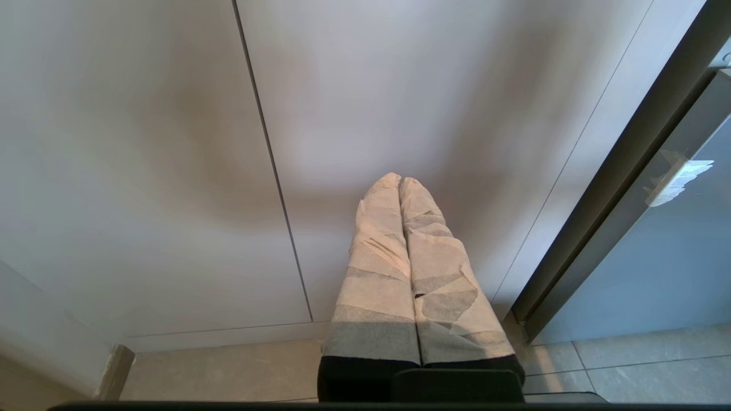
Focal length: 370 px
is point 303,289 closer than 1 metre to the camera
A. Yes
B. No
A.
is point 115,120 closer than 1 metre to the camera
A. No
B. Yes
B.
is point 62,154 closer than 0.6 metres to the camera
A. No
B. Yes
B.
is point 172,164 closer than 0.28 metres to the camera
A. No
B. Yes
A.
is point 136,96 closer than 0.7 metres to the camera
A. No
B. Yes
B.
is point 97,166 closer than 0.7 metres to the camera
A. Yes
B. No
A.
